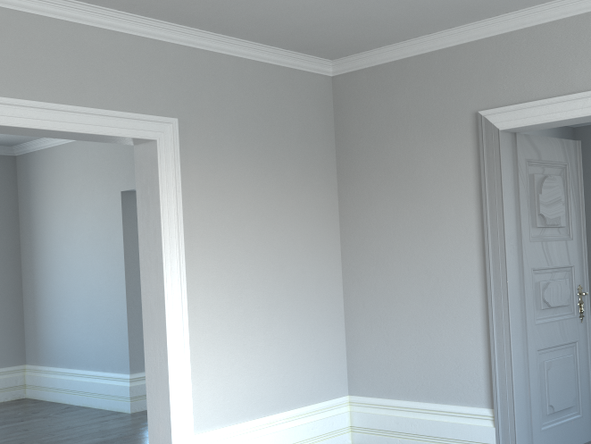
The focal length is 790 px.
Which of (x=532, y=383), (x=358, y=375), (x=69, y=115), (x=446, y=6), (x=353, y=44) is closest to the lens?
(x=69, y=115)

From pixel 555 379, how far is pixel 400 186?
1623 mm

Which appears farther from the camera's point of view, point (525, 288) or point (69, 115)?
point (525, 288)

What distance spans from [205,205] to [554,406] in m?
2.55

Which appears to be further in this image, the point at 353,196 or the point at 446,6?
the point at 353,196

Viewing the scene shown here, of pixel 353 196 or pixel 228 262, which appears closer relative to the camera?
pixel 228 262

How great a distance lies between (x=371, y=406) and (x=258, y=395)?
89cm

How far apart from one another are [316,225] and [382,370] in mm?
1103

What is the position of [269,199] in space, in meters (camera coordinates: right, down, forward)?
(-0.17, -0.14, 5.21)

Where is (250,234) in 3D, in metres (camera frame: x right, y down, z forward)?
(-0.28, 0.08, 5.07)

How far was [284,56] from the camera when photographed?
5.35 m

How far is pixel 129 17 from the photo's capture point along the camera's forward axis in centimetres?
447

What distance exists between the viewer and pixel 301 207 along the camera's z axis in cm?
542

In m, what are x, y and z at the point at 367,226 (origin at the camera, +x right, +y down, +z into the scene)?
(0.50, 0.03, 5.51)

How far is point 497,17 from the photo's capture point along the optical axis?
185 inches

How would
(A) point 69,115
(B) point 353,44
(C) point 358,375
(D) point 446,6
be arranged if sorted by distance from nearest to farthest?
(A) point 69,115 < (D) point 446,6 < (B) point 353,44 < (C) point 358,375

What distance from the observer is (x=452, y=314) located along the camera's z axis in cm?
502

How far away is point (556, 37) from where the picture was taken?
14.8 feet

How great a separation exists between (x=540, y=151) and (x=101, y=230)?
448cm

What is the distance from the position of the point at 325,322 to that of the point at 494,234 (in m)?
1.40

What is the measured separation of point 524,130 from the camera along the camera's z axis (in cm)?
483

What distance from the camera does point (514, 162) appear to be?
4868 millimetres

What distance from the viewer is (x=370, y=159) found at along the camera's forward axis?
5489 mm
